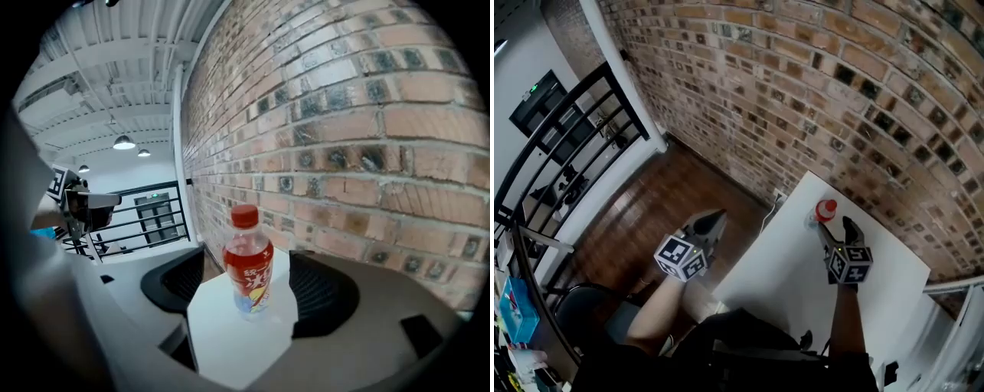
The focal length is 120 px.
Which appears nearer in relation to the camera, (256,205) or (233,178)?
(256,205)

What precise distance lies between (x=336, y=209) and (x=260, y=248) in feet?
0.634

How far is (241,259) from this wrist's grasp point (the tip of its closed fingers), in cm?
2.9

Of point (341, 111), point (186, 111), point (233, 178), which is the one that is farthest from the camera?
point (186, 111)

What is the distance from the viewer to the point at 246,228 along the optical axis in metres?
0.128

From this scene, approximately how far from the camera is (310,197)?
0.833ft

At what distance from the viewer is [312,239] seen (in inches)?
10.37

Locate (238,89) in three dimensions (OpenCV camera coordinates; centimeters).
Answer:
(-3.1, -43.1, 38.3)

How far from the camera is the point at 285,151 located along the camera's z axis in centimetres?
28.8

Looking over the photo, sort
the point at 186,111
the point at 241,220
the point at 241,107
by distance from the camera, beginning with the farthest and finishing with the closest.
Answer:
1. the point at 186,111
2. the point at 241,107
3. the point at 241,220

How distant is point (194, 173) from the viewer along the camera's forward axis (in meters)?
1.241

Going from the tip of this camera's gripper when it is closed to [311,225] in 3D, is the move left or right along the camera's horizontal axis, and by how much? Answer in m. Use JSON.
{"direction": "right", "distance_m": 0.170}

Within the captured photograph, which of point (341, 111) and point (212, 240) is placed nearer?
point (341, 111)

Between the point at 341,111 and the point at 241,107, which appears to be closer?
the point at 341,111

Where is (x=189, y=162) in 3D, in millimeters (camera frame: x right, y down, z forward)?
(-761, -411, 1439)

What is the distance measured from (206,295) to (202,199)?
3.213 ft

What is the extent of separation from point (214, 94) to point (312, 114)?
25.27 inches

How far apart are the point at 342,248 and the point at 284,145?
0.291 meters

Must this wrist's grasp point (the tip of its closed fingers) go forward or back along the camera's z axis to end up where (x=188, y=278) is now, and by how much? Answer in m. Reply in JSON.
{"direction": "back", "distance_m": 0.047}

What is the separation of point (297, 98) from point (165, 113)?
141.03 inches

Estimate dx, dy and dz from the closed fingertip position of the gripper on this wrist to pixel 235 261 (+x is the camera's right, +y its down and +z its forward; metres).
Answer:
(-0.006, 0.028, 0.018)

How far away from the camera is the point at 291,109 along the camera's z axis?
9.52 inches

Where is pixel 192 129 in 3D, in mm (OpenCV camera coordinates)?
(-599, -709, 1112)

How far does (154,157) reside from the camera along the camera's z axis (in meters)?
4.469

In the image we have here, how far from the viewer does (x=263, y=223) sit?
0.416m

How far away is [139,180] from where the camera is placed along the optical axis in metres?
4.096

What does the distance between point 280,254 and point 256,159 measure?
327mm
